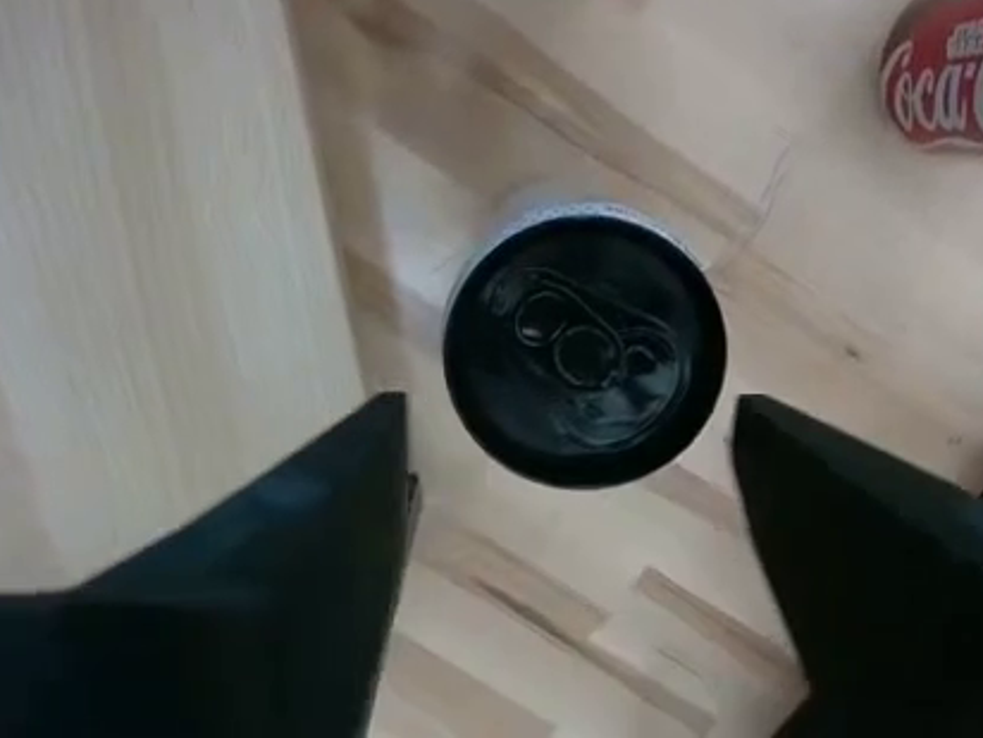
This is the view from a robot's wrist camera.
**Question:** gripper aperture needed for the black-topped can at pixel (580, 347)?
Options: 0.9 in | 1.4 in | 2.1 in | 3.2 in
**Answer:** 2.1 in

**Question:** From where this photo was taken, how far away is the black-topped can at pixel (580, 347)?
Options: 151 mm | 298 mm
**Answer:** 151 mm

